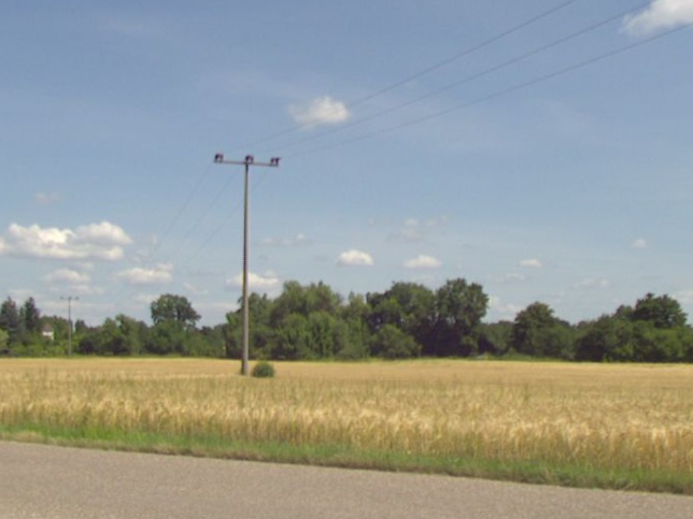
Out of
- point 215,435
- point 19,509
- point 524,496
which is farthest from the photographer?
point 215,435

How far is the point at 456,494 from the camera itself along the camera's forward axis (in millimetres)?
10122

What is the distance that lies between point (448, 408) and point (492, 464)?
3.79 m

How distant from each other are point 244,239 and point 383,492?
5202 cm

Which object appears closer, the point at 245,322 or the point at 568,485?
the point at 568,485

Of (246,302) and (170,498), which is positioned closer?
(170,498)

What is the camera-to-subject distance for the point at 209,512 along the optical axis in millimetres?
9098

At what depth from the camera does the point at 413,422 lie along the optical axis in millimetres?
14435

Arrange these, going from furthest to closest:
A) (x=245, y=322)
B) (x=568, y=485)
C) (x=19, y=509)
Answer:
(x=245, y=322) > (x=568, y=485) > (x=19, y=509)

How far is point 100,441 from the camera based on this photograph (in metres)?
15.1

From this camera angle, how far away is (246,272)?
6153 centimetres

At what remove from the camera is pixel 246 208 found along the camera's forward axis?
2437 inches

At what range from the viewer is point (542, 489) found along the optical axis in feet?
34.8

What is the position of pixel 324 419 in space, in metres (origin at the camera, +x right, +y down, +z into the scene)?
(-0.32, 2.13, 14.65)

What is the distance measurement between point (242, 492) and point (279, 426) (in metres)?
4.82

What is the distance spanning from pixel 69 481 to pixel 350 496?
10.1 ft

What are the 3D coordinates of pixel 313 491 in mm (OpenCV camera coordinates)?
(-323, 2194, 10329)

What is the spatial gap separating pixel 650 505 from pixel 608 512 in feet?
1.76

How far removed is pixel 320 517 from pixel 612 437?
506 centimetres

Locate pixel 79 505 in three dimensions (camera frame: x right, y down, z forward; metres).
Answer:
(-2.43, 2.17, 9.47)

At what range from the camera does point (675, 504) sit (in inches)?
382

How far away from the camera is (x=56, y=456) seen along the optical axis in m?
13.5
